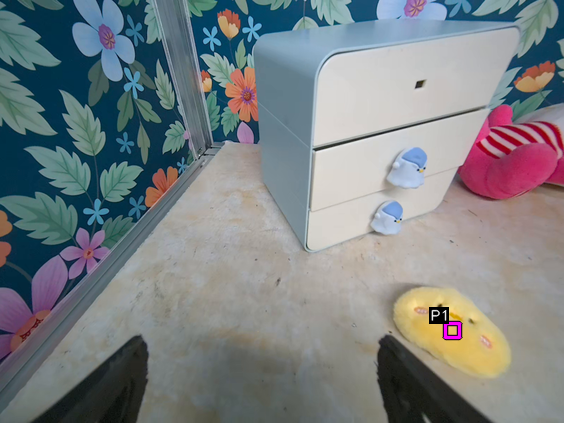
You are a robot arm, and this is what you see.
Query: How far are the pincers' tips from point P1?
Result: Around 5 inches
